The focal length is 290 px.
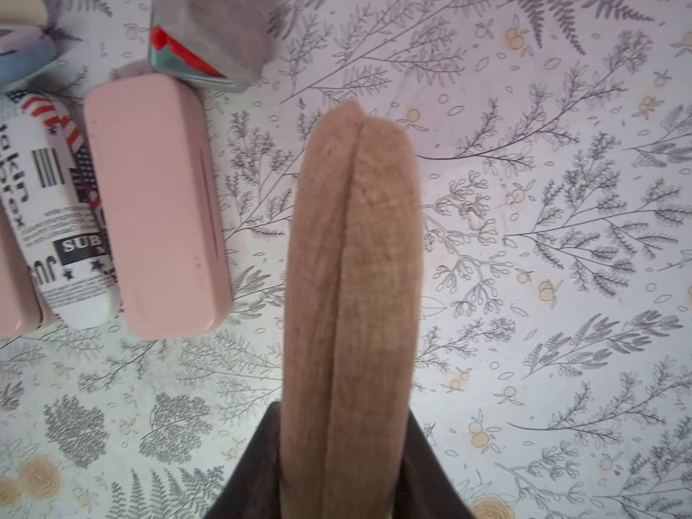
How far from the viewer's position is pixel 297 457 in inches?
2.61

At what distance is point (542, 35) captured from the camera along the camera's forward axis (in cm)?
19.6

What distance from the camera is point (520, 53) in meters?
0.199

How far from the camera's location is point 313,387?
0.211 ft

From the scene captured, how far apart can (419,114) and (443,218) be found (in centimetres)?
7.0

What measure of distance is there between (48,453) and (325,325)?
1.063 feet

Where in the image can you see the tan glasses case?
(352,270)

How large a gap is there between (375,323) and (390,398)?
0.016 meters

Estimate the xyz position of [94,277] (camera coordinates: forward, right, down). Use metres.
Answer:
(0.190, -0.170, 0.011)

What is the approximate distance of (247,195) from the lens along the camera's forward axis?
0.216 meters

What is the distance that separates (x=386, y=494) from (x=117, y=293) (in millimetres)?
212

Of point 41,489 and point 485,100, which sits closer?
point 485,100

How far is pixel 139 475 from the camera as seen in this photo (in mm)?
236

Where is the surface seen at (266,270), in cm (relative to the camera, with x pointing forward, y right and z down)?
(22.4, -6.2, 0.8)

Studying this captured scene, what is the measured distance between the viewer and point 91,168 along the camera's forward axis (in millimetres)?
194

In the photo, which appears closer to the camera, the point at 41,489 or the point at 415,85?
the point at 415,85

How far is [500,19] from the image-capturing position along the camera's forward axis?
0.645 ft
